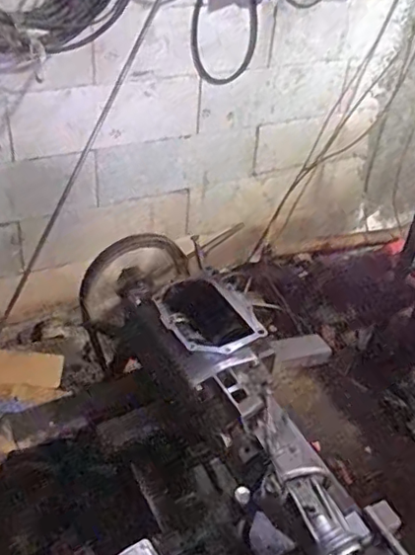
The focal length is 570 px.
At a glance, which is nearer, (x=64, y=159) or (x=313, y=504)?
(x=313, y=504)

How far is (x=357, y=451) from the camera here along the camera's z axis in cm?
179.2

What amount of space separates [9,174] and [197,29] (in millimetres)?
683

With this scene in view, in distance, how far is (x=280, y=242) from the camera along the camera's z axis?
231.3 cm

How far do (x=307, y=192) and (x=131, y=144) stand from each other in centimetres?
77.7

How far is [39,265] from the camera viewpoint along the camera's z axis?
6.237 feet

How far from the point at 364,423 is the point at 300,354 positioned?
794 millimetres

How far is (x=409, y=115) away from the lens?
2165 millimetres

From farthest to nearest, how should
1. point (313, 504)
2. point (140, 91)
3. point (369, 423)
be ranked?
point (369, 423) > point (140, 91) > point (313, 504)

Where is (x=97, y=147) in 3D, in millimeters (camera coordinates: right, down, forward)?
(-332, -394, 1710)

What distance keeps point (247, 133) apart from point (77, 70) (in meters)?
0.652

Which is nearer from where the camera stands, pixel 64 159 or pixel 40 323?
pixel 64 159

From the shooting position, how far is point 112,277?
1115 mm

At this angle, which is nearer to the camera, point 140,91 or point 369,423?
point 140,91

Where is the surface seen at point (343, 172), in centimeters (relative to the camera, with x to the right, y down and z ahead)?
(53.7, -41.7, 223.6)

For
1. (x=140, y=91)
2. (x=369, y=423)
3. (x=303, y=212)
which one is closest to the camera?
(x=140, y=91)

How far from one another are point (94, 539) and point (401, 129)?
180.1cm

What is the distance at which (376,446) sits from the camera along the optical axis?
1.767 meters

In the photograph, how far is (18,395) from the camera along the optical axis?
1.724m

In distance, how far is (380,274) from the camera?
2106 millimetres

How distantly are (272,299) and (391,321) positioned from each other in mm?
448

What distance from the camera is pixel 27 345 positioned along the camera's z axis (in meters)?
1.933

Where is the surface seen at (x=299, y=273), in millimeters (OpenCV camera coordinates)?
(357, -21, 2213)
